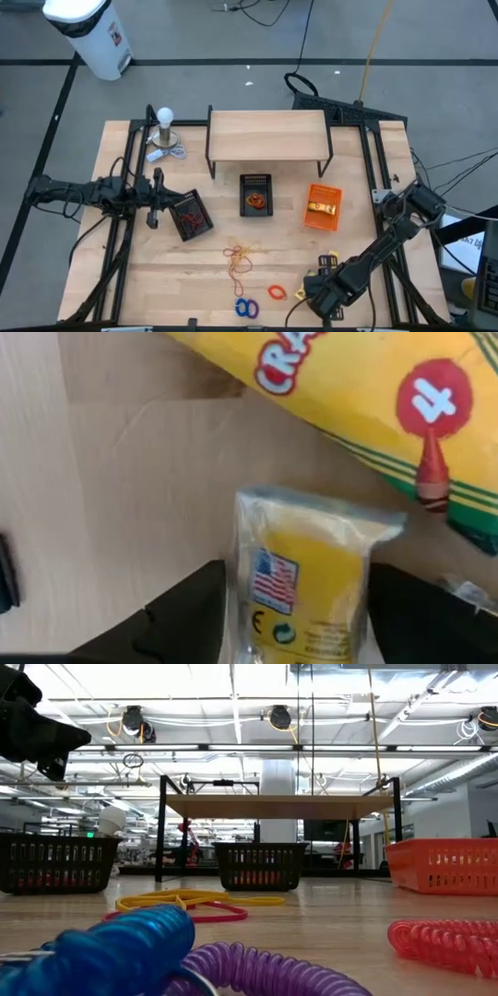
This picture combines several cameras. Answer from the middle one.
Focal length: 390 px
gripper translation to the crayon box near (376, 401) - right: 10 millimetres, up: 50 millimetres, back: 28 millimetres
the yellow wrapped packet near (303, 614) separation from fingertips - 25 millimetres
